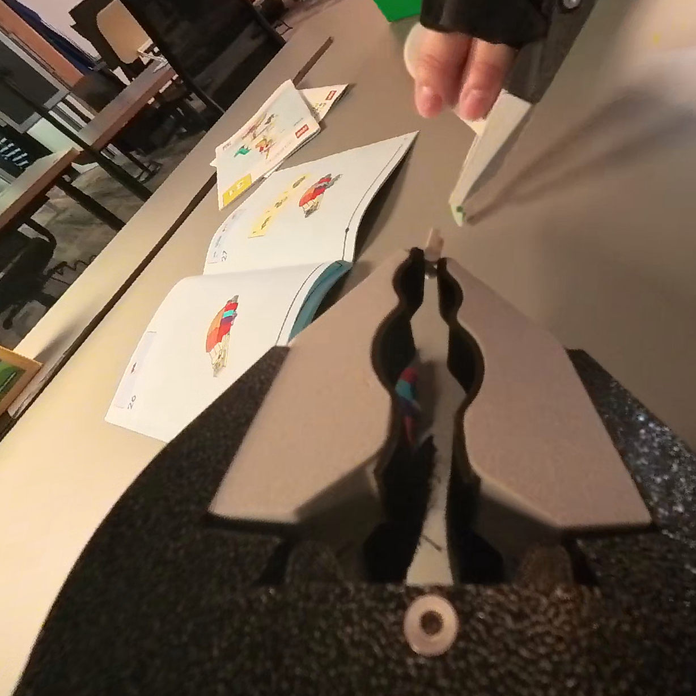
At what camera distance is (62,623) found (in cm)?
6.3

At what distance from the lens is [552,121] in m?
0.23

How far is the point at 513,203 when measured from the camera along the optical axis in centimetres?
21.7

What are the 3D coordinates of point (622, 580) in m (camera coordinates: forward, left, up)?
(0.055, -0.035, -0.029)

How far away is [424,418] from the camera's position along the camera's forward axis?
0.19 m

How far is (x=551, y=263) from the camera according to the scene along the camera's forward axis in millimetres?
184

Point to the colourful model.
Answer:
(409, 399)

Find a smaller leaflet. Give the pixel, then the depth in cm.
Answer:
[264, 146], 48.3 cm

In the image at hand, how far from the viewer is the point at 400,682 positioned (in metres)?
0.05

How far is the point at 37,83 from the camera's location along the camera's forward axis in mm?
1776

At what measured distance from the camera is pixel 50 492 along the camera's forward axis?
0.35 metres

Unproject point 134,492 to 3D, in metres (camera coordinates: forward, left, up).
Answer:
(0.076, 0.029, -0.020)

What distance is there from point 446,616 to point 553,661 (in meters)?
0.01

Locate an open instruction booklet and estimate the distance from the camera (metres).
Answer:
[295,234], 0.322 metres
